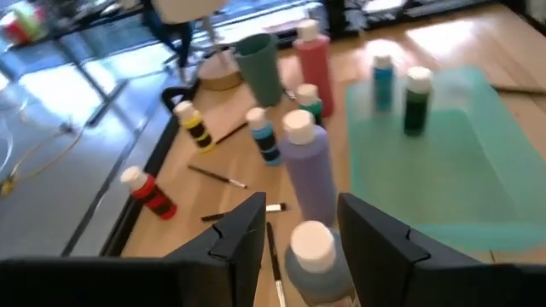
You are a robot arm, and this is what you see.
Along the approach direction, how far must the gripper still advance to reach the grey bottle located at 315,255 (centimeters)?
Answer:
4
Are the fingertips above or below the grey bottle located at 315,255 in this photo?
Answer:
above
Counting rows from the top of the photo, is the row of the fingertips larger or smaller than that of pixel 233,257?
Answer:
smaller
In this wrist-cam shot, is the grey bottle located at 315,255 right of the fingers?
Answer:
yes
